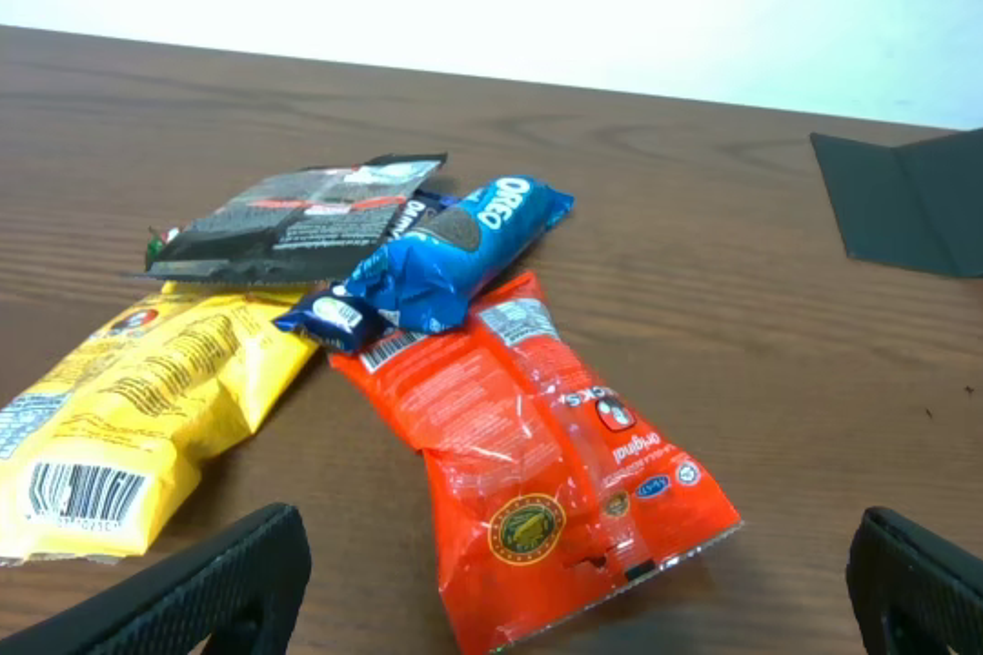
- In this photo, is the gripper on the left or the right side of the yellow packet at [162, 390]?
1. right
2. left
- 1
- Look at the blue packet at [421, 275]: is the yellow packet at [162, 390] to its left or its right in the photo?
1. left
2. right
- 1
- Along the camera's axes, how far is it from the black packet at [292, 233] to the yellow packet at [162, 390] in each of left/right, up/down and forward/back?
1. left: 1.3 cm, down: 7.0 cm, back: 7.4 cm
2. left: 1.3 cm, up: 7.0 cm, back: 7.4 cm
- 1
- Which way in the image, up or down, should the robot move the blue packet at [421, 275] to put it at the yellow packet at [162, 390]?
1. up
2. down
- 2
